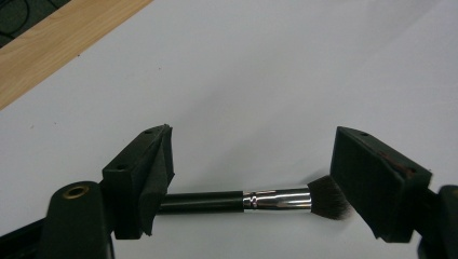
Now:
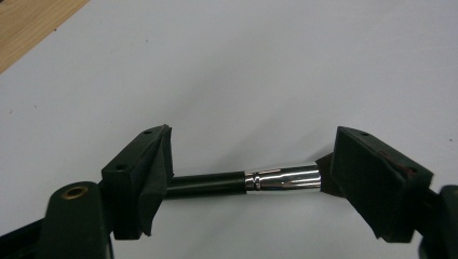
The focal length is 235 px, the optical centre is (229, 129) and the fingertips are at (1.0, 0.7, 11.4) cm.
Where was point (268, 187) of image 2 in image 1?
[264, 206]
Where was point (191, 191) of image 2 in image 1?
[191, 207]
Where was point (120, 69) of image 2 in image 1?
[134, 92]
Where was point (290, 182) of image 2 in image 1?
[283, 203]
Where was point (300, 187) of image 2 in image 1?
[293, 207]
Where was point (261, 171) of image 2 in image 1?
[258, 191]
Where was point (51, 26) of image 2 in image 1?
[74, 51]
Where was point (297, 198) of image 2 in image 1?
[290, 218]
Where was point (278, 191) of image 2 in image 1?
[273, 210]
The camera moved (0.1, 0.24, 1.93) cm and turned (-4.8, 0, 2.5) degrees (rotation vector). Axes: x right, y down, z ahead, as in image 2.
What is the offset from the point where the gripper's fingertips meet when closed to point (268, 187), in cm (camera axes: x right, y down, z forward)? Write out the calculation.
Same point in image 1: (264, 206)
Lens distortion: small
Corrected for the turn = (264, 206) rotated by (4.8, 0, -2.5) degrees = (266, 183)
Disparity in y = 183 - 187 = -4 px, too small to triangulate
Depth by eye ≈ 16.3 cm
Right of the camera = (x - centre x) × depth / focal length = (268 - 229) × 16.3 / 235 = 2.7 cm
Down from the camera = (y - centre y) × depth / focal length = (187 - 129) × 16.3 / 235 = 4.0 cm
From the fingertips = (right, down, depth) - fingertips = (2.7, 4.0, 16.3) - (1.0, 0.7, 11.4) = (1.7, 3.3, 4.9) cm
Between the fingers? no
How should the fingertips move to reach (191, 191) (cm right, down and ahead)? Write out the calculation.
Same point in image 1: (191, 207)
Lens distortion: small
Corrected for the turn = (191, 207) rotated by (4.8, 0, -2.5) degrees = (195, 187)
Disparity in x = 195 - 191 = 4 px, too small to triangulate
Depth by eye ≈ 16.9 cm
Right of the camera = (x - centre x) × depth / focal length = (191 - 229) × 16.9 / 235 = -2.7 cm
Down from the camera = (y - centre y) × depth / focal length = (191 - 129) × 16.9 / 235 = 4.5 cm
From the fingertips = (right, down, depth) - fingertips = (-2.7, 4.5, 16.9) - (1.0, 0.7, 11.4) = (-3.7, 3.8, 5.5) cm
Between the fingers? no
